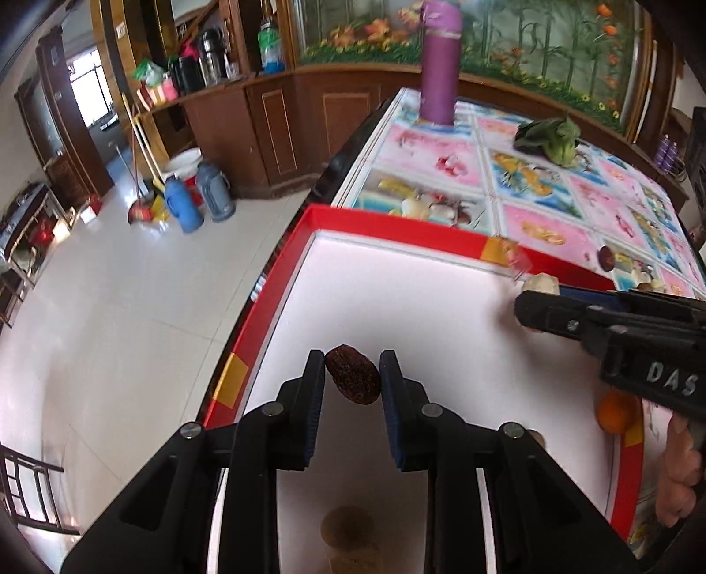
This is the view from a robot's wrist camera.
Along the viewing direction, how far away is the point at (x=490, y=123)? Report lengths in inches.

Roughly 15.1 in.

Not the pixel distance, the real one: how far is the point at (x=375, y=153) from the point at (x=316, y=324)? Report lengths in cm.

Roughly 22.0 cm.

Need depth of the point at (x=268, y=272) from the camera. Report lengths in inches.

Roughly 5.9 in.

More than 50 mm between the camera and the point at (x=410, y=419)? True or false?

True.

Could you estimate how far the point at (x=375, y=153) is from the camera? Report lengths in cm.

Roughly 27.9 cm.

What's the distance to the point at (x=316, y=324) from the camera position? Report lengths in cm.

Roughly 15.7 cm.

